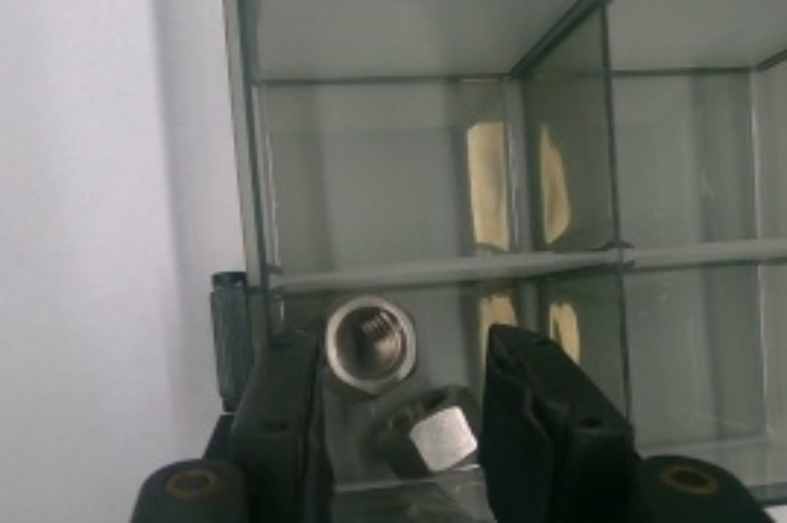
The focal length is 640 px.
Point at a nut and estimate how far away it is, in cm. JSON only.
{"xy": [425, 433], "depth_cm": 14.7}
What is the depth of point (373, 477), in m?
0.150
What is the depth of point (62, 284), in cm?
14.0
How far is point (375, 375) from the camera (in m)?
0.144
